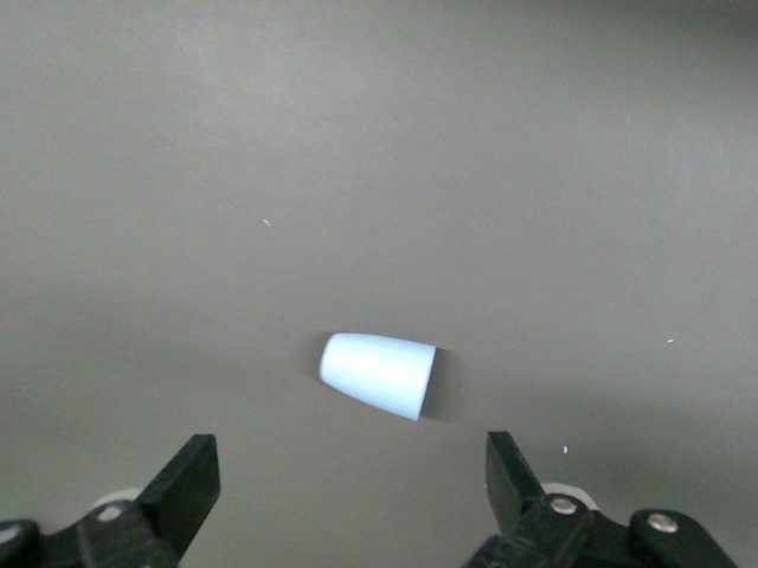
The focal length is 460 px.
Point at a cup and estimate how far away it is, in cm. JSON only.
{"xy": [379, 374], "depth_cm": 44.3}
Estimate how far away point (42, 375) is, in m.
0.566
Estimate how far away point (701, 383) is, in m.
0.471
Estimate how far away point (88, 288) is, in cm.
54.2
